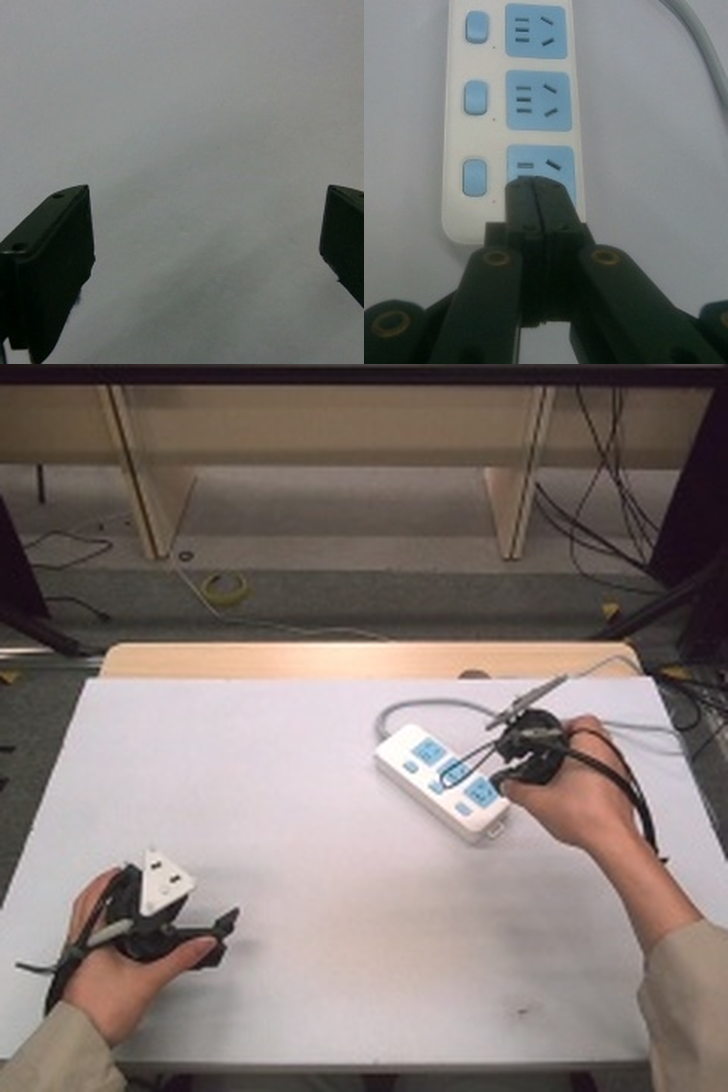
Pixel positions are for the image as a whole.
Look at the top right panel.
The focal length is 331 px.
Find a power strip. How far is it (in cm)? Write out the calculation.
Pixel: (516, 114)
Opposite edges: (444, 122), (578, 122)
Size in pixels = 578 - 444 = 134 px
Actual size ≈ 7.0 cm
Distance from the camera = focal length · actual size / size in pixels = 331 · 7.0 / 134 = 17.3 cm
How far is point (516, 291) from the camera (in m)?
0.063
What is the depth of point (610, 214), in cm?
19.5
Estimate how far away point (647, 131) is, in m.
0.209
